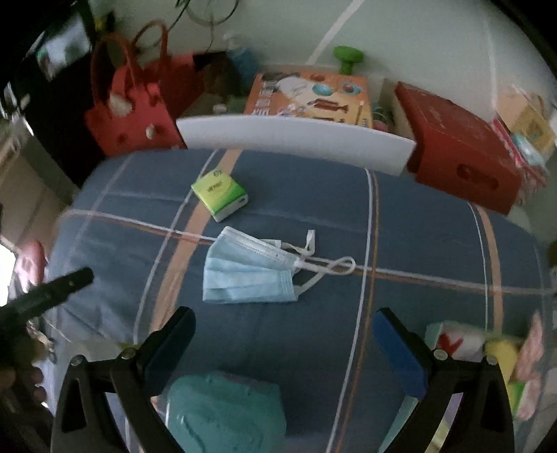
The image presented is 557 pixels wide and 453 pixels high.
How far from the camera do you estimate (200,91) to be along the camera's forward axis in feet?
1.133

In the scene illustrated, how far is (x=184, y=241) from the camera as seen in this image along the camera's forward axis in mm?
261

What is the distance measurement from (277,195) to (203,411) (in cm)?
25.7

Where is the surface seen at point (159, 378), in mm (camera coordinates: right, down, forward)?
(-48, 52, 62)

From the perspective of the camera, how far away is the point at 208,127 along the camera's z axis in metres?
0.304

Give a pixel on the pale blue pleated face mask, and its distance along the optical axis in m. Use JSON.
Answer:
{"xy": [249, 275], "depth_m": 0.210}

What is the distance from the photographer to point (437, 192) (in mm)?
276

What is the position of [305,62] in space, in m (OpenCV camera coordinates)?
(0.061, -0.468, 0.397)

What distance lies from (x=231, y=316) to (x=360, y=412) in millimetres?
178

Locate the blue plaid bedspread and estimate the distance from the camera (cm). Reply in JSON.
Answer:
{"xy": [418, 223], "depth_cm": 25.1}

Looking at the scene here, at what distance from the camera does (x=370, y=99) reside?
0.429 m

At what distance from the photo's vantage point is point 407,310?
20.5 centimetres

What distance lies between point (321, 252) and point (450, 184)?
0.328 meters

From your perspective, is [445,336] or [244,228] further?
[244,228]

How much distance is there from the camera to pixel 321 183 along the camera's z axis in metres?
0.289

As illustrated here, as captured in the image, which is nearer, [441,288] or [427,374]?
[427,374]

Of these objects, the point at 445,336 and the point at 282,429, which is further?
the point at 445,336

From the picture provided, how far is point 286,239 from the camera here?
0.253 metres

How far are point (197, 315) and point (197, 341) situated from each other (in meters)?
0.030
